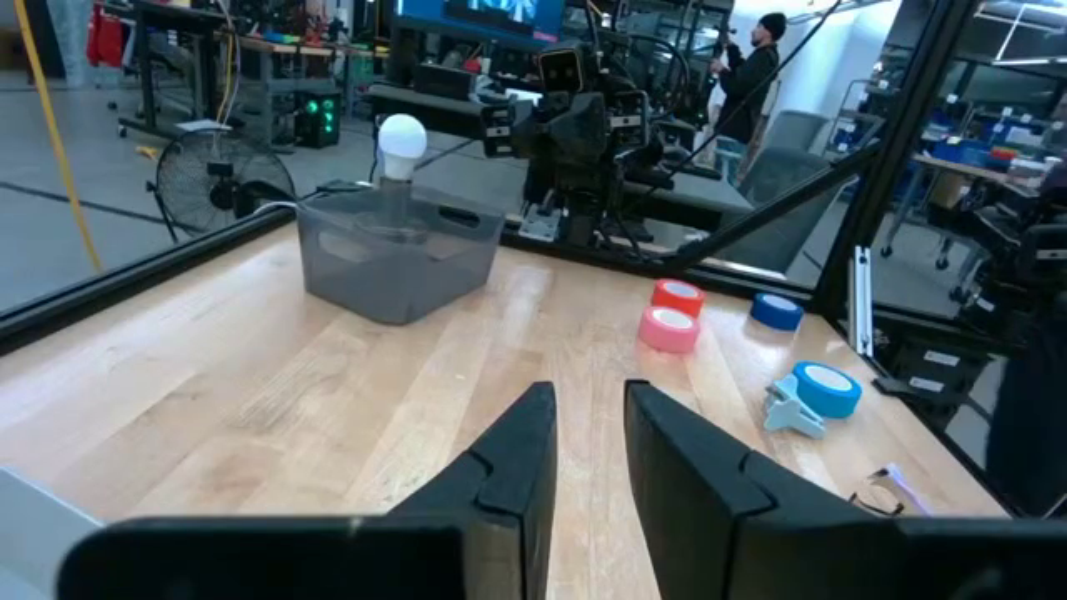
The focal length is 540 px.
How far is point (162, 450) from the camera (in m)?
0.305
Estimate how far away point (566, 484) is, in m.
0.345
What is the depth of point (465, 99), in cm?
105.7
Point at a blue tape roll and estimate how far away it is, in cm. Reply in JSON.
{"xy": [827, 390], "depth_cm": 48.5}
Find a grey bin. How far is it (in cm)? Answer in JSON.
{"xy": [412, 222], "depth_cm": 67.0}
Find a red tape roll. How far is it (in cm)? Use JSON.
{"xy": [676, 294], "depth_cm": 63.6}
